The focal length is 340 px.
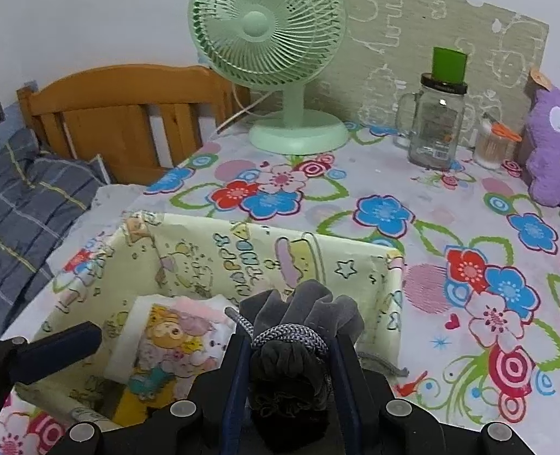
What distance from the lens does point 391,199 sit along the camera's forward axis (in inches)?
16.29

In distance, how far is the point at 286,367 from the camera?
108mm

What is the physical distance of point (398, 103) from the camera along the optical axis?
58.1 centimetres

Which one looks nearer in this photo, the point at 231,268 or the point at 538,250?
the point at 231,268

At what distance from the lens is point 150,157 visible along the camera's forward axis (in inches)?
34.39

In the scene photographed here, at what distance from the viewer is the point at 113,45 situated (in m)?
0.711

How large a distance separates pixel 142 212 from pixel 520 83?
620 mm

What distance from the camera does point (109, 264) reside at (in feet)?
0.697

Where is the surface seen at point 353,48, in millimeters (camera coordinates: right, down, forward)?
(133, -334, 550)

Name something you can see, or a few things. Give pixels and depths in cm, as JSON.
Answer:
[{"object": "purple plush", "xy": [559, 154], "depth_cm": 37.8}, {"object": "green lid", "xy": [450, 66], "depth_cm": 39.1}, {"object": "grey drawstring pouch", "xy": [293, 322], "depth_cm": 12.7}, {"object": "green fan", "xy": [270, 49], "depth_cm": 39.1}, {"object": "box", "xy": [264, 235], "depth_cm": 21.7}, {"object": "small swab jar", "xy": [492, 147], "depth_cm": 47.0}]

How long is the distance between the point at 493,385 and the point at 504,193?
331 millimetres

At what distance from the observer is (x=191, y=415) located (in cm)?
7.1

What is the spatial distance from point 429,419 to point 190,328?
5.40 inches

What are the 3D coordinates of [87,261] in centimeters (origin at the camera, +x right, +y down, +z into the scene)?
(-22.7, 3.5, 34.7)

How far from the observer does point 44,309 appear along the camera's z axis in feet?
0.949

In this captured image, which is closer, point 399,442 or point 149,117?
point 399,442

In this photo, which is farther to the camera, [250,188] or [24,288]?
[24,288]

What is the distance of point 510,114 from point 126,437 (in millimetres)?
679
